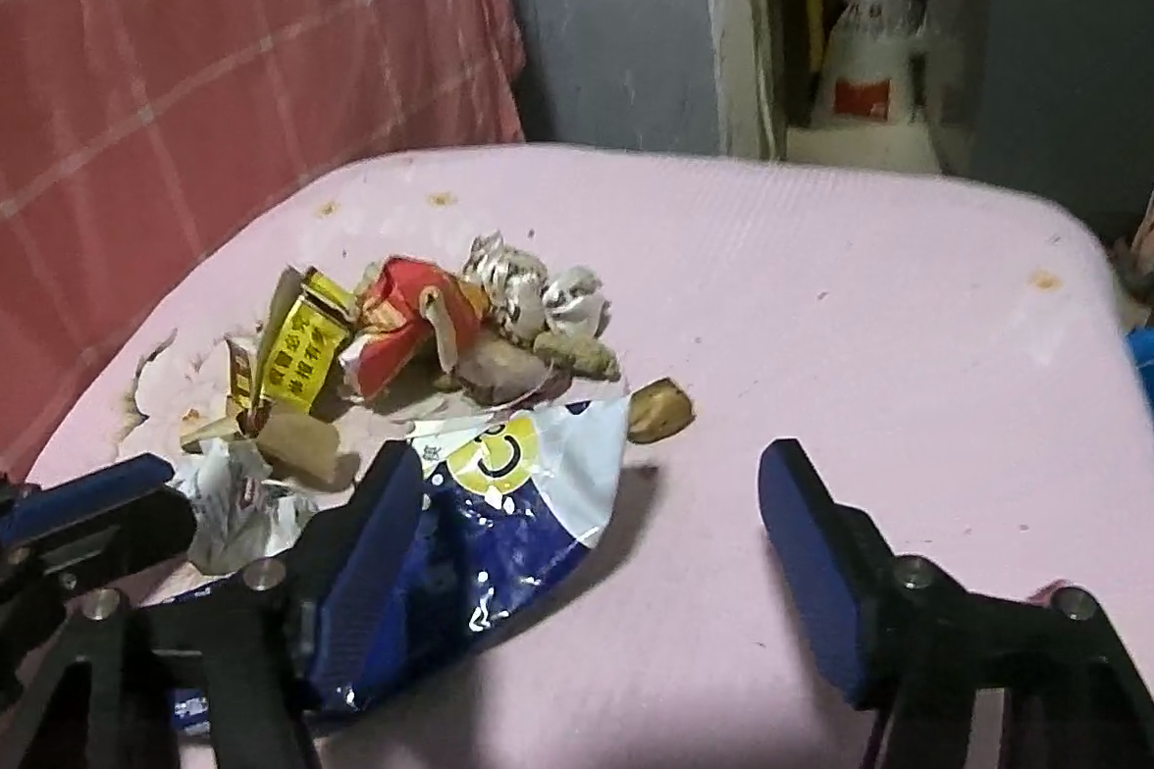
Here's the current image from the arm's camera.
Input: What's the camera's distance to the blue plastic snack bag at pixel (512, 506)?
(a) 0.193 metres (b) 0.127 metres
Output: b
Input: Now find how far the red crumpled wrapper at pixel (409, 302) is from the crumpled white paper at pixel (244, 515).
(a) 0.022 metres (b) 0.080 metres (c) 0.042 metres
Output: b
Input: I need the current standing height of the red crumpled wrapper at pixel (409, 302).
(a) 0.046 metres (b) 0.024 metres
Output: a
